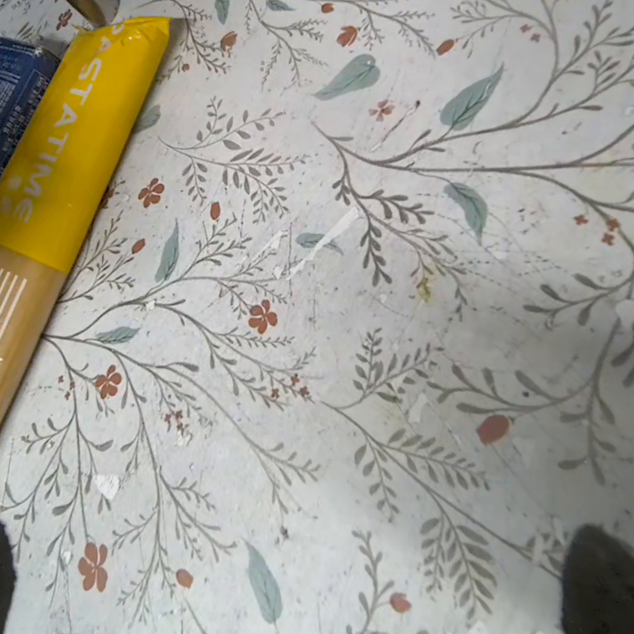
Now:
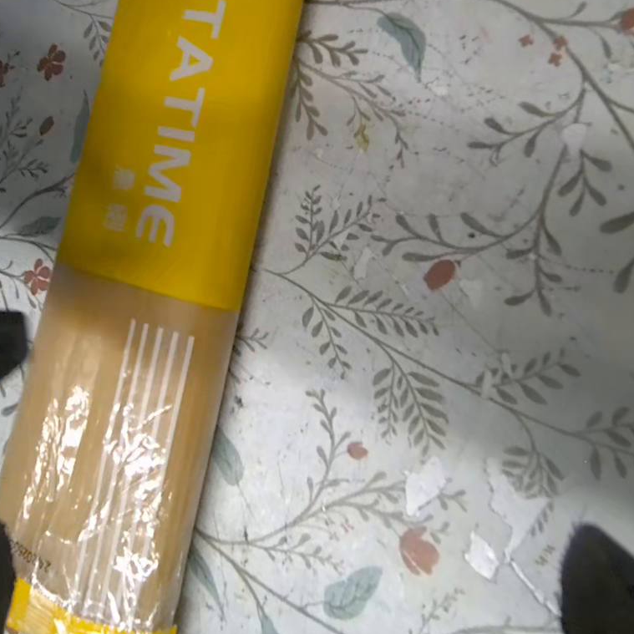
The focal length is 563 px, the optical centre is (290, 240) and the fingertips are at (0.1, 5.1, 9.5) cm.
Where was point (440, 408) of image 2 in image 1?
[488, 569]
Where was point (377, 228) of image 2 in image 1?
[433, 375]
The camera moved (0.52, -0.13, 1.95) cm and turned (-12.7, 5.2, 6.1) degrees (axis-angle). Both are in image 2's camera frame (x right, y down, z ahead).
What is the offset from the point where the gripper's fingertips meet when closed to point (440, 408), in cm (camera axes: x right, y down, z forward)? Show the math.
Same point in image 1: (488, 569)
Lens distortion: small, but non-square pixels can throw off triangulation
Depth by eye ≈ 17.6 cm
Right of the camera ≈ 4.7 cm
Down from the camera ≈ 4.9 cm
Offset = (right, down, depth) − fingertips = (4.7, 4.9, 17.6) − (0.1, 5.1, 9.5) = (4.6, -0.2, 8.1) cm
If I closed now, would that point be between the fingertips? no
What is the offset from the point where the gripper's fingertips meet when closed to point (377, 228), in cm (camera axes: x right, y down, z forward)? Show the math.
Same point in image 1: (433, 375)
Lens distortion: small
Without the rotation = (433, 375) rotated by (12.7, -5.2, -6.1) degrees = (383, 234)
Parallax in x = 383 − 377 = 6 px, too small to triangulate
Depth by eye ≈ 19.2 cm
Right of the camera = (x − centre x) × depth / focal length = (377 − 290) × 19.2 / 563 = 3.0 cm
Down from the camera = (y − centre y) × depth / focal length = (228 − 240) × 19.2 / 563 = -0.4 cm
Offset = (right, down, depth) − fingertips = (3.0, -0.4, 19.2) − (0.1, 5.1, 9.5) = (2.9, -5.5, 9.7) cm
If I closed now, would that point be between the fingertips? no
